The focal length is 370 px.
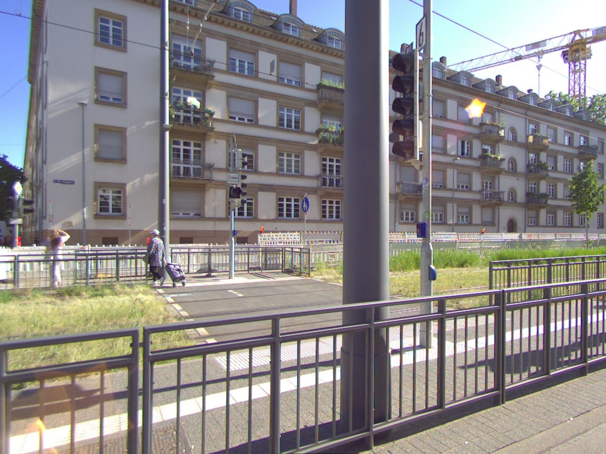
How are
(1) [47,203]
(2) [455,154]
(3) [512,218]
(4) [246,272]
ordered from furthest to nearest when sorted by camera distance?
(3) [512,218] → (2) [455,154] → (1) [47,203] → (4) [246,272]

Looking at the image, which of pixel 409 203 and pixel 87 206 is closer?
pixel 87 206

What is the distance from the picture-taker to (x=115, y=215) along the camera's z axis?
22.2 m

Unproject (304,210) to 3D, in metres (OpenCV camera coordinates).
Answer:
(0.05, -0.60, 14.53)

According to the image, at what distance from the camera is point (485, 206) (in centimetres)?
3775

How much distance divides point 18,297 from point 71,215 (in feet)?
46.4

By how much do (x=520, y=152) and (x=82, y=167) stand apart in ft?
135

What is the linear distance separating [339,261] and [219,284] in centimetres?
822

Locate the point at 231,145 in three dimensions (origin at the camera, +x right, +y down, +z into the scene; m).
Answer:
(-4.82, -5.34, 25.60)

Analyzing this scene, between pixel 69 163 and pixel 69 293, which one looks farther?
pixel 69 163

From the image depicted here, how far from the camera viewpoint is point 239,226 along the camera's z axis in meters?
25.6

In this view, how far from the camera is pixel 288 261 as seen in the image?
46.9 feet

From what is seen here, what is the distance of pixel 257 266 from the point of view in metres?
16.2

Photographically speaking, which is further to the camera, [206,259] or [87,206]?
[87,206]

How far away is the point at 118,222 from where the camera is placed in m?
22.3

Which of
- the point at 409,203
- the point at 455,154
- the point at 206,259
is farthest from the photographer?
the point at 455,154

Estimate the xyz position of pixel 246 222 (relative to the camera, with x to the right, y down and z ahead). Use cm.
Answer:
(-384, -29, 2584)

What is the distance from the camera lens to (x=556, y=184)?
43491 mm

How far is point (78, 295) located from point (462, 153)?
35.6m

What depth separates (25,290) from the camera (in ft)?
29.5

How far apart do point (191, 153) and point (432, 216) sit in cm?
2211

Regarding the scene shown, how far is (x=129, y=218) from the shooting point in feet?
74.0

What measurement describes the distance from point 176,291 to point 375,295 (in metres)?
4.82
